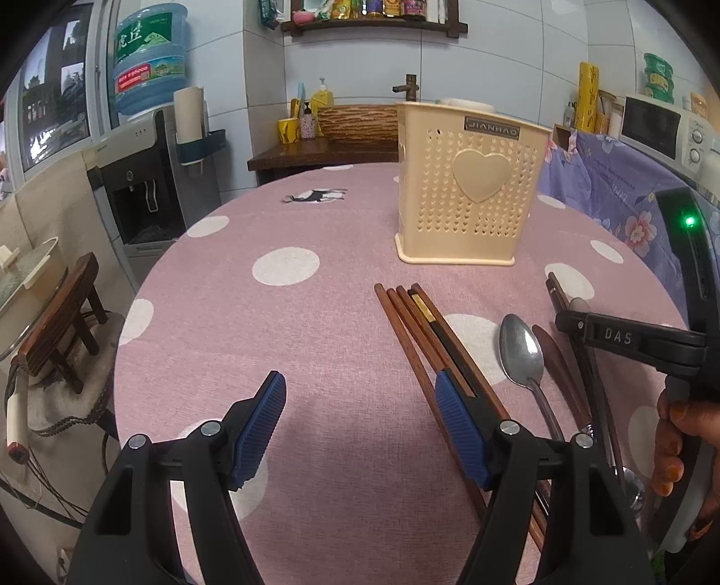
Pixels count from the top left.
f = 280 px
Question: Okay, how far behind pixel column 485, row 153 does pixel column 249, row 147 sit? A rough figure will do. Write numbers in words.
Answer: Fifty-eight centimetres

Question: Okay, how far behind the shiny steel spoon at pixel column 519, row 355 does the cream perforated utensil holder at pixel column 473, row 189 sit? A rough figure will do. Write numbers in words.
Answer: Five centimetres

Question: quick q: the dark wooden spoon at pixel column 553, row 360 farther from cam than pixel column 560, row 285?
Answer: Nope

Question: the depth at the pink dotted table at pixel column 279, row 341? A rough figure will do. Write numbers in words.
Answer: Twenty centimetres

